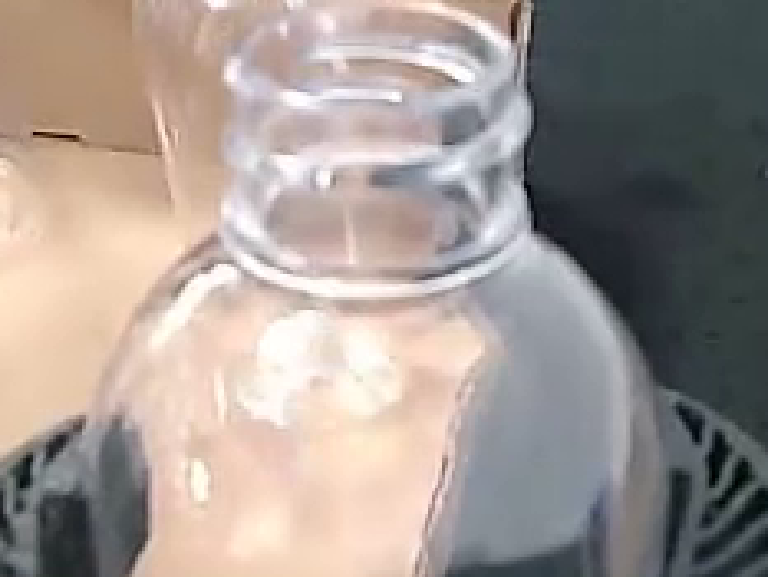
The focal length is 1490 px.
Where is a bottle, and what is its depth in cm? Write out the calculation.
Location: (377, 476)
Edges: (90, 494), (664, 494)
Span in pixels = 664 − 90 = 574 px
Real span ≈ 4.3 cm
Depth = focal length × real span ÷ span in pixels = 1490 × 4.3 ÷ 574 = 11.2 cm
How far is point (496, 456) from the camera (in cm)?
10.6
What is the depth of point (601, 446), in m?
0.11
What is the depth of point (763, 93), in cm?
33.1
